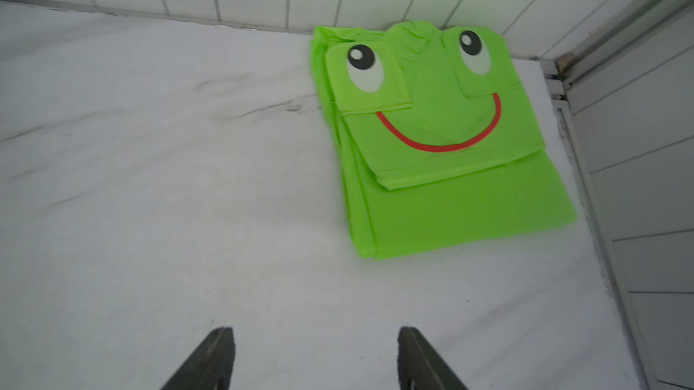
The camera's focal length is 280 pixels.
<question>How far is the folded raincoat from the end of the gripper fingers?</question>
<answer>9.4 inches</answer>
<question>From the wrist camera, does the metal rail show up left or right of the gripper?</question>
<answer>Right</answer>
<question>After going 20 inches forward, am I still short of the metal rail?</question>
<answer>No</answer>
